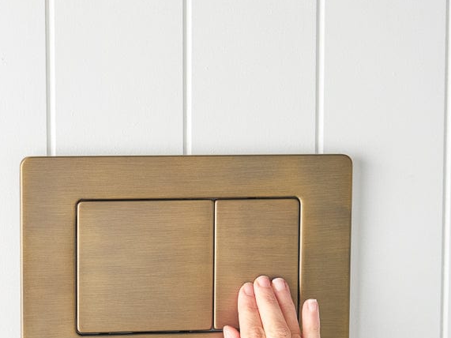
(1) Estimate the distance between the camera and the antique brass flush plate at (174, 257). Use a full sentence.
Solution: Relative to the camera, the antique brass flush plate at (174, 257) sits at a depth of 907 millimetres.
